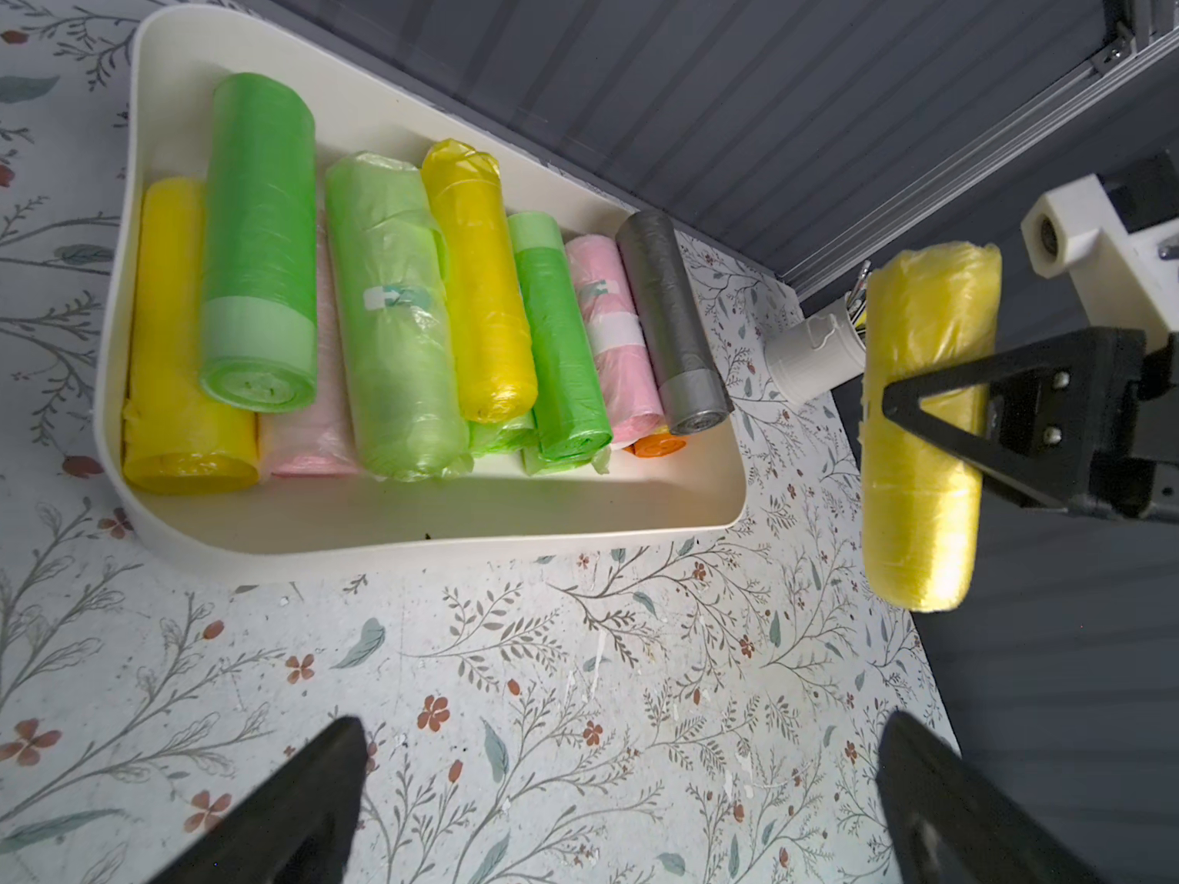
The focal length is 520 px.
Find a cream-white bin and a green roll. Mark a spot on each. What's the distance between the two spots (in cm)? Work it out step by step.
Cream-white bin: pixel (421, 519), depth ≈ 29.1 cm
Green roll: pixel (256, 372), depth ≈ 20.3 cm
Offset across the image ≈ 7.3 cm
Depth offset = 29.1 - 20.3 = 8.8 cm
Total distance = √(offset across the image² + depth offset²) = √(7.3² + 8.8²) = 11.4 cm
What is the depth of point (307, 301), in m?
0.222
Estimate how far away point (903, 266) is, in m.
0.234
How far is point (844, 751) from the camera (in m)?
0.487
